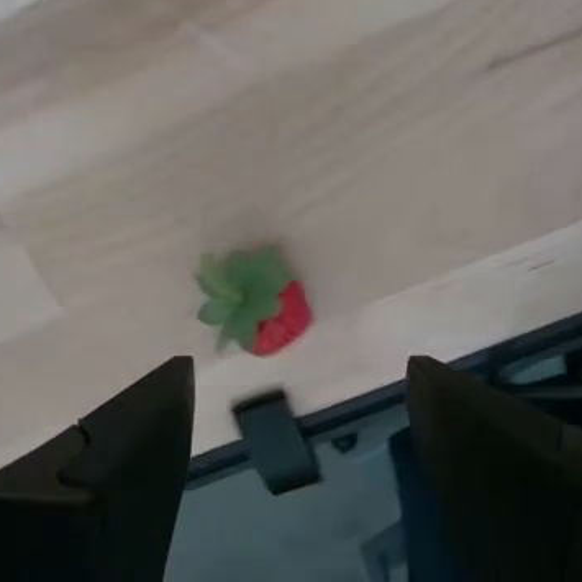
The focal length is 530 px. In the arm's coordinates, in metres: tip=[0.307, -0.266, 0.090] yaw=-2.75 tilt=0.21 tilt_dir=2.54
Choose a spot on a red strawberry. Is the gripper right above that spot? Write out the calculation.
Red strawberry: pixel (279, 328)
Where the gripper would land: (254, 214)
Error right in the image: about 0.005 m
Error up in the image: about -0.028 m
Image right, in the arm's axes = (cos(yaw), sin(yaw)) = (cos(-2.75), sin(-2.75)) = (-0.924, -0.382)
Image up, in the arm's axes = (-sin(yaw), cos(yaw)) = (0.382, -0.924)
Move = error right * image right + error up * image up = 0.005 * (-0.924, -0.382) + (-0.028) * (0.382, -0.924) = (-0.015, 0.024) m
Target = tip + move = (0.307, -0.266) + (-0.015, 0.024) = (0.292, -0.242) m
Distance to move = sqrt((-0.015)^2 + 0.024^2) = 0.028 m
Lined up (within 0.02 m)? 0.028 >= 0.02, so no
